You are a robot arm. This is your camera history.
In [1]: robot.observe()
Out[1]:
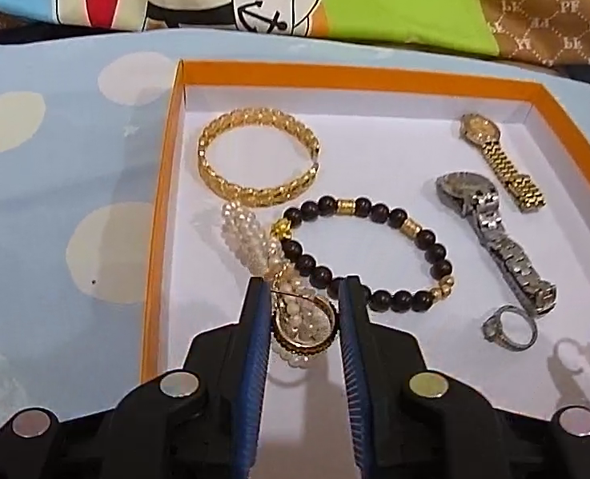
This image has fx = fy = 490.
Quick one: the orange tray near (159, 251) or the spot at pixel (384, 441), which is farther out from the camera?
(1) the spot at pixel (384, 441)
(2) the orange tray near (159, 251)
2

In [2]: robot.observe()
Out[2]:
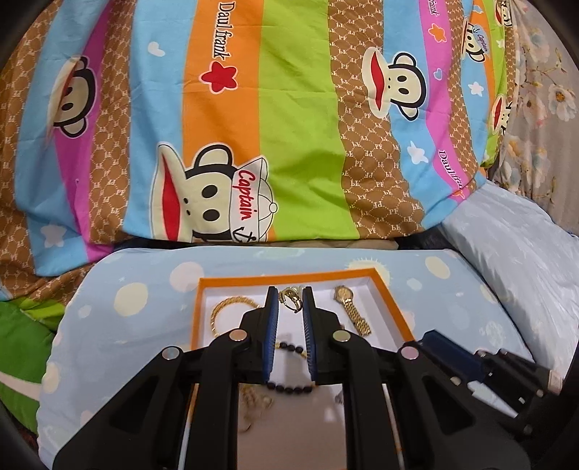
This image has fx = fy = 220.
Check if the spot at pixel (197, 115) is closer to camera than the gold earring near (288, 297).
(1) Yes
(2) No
2

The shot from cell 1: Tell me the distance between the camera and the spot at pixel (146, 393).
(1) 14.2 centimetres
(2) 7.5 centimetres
2

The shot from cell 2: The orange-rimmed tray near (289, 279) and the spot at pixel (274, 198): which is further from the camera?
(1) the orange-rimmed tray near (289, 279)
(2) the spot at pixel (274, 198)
2

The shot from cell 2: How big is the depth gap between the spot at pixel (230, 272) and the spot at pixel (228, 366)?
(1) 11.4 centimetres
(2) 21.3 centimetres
2

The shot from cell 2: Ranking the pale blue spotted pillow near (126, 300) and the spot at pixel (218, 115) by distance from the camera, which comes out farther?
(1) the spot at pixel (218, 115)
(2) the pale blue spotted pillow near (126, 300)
1

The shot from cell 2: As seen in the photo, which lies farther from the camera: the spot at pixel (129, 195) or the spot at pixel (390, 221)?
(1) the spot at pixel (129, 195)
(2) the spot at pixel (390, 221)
2

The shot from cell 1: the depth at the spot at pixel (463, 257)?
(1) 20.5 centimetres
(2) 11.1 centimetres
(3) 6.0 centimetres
1

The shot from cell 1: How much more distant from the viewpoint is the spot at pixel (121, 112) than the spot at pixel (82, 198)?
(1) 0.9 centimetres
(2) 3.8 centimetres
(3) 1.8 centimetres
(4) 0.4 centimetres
2

